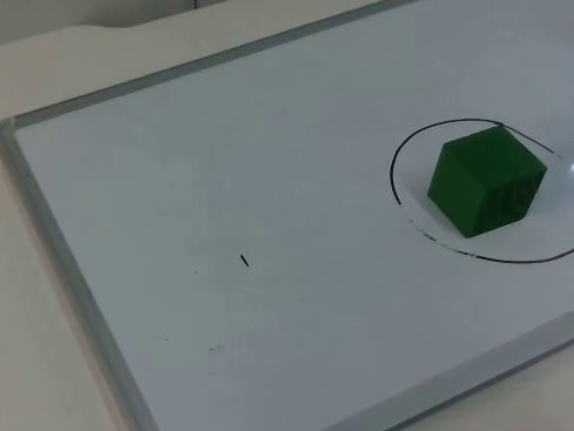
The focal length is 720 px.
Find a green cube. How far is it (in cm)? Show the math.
Position in the image: (487, 177)
Opposite edges: (447, 143), (522, 218)
Size in pixels = √((522 − 447)² + (218 − 143)²) = 106 px
Real size ≈ 7.6 cm
Distance from the camera = focal length × real size ÷ size in pixels = 720 × 7.6 ÷ 106 = 51.6 cm
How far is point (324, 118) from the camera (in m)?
0.600
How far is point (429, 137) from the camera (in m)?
0.577
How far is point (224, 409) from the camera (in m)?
0.430
